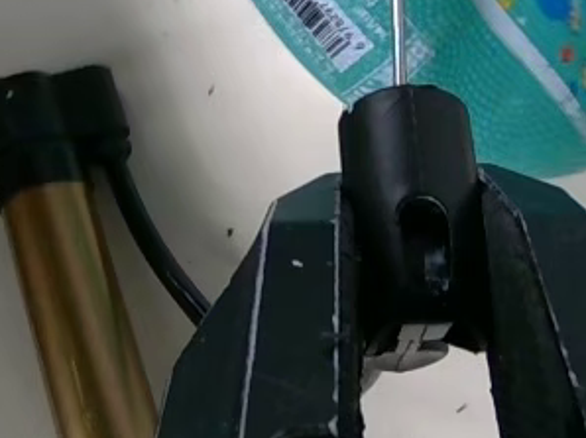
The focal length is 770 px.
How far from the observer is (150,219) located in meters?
0.25

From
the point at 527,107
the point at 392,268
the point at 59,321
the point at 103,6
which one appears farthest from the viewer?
the point at 103,6

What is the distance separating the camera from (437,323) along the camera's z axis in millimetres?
87

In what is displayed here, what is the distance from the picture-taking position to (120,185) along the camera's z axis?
9.83 inches

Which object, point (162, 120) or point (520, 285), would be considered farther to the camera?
point (162, 120)

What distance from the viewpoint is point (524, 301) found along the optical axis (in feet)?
0.24

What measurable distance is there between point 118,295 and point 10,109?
0.07 m

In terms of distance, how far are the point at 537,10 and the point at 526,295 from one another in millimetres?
115

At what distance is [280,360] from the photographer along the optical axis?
67mm

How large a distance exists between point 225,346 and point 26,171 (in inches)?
7.29

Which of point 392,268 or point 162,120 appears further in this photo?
point 162,120

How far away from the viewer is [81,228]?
238mm

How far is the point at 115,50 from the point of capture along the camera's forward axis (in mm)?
273

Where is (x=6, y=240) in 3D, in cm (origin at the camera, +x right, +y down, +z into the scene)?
(-9.5, 0.7, 26.3)

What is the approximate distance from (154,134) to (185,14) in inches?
1.82

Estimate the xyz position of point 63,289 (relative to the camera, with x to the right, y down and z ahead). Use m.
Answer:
(-0.067, 0.020, 0.231)

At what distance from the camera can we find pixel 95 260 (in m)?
0.24

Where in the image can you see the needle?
[398, 20]
